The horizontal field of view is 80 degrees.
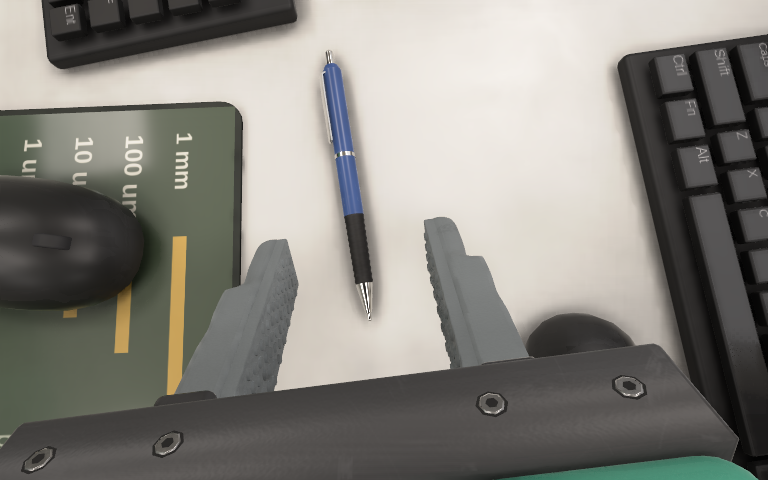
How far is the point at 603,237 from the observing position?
0.228 m

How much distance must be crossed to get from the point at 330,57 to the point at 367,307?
0.429 ft

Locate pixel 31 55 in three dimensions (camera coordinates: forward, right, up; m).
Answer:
(0.249, -0.192, 0.100)

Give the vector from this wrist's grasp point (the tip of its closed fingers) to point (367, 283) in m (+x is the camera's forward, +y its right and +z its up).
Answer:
(0.053, 0.001, -0.016)

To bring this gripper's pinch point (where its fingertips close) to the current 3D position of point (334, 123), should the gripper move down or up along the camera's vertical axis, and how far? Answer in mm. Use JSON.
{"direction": "up", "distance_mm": 63}

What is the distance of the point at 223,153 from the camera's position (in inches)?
9.27

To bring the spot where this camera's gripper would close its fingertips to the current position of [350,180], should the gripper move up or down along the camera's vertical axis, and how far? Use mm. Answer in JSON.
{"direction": "up", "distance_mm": 34}

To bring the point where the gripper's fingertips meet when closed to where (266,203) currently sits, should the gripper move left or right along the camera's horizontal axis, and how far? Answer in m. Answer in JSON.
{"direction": "left", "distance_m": 0.051}

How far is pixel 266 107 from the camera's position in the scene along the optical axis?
0.242 meters

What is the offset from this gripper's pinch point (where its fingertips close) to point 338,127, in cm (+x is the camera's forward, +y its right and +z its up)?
(6.4, -1.4, 6.1)

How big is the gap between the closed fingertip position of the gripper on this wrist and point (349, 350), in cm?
7.5

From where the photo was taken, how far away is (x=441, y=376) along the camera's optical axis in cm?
7.6

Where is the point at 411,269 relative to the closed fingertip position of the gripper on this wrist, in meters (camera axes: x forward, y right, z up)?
(0.062, 0.023, -0.010)

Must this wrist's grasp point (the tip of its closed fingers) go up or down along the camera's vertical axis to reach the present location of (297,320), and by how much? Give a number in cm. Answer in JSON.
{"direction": "down", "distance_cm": 3.5}

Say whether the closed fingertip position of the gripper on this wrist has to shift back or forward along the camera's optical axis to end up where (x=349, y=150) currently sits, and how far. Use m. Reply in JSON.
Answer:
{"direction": "forward", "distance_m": 0.063}

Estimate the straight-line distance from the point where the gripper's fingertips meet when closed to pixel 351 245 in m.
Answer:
0.057

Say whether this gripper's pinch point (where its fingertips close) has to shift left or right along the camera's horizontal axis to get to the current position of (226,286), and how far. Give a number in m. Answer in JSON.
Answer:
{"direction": "left", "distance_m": 0.069}

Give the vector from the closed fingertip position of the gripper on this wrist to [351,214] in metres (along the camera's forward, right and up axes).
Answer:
(0.057, -0.007, 0.017)
